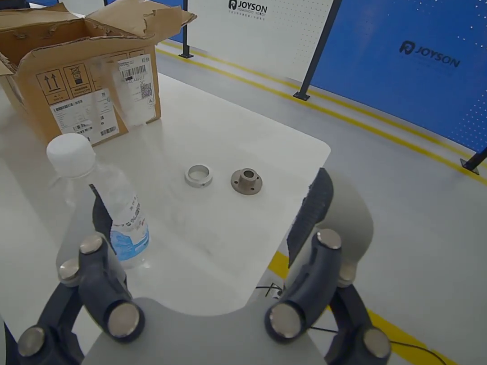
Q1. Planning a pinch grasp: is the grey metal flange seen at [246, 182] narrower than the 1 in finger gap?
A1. No

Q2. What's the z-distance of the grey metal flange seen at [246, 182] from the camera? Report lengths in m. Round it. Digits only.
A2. 0.36

